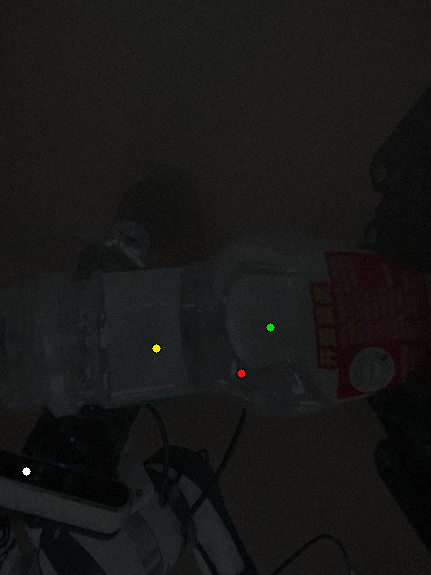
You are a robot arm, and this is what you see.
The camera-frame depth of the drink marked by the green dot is 9.2 cm.
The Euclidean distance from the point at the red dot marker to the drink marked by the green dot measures 1.6 cm.
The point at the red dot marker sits 9.6 cm from the camera.
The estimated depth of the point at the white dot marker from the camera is 24.9 cm.
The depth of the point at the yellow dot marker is 9.7 cm.
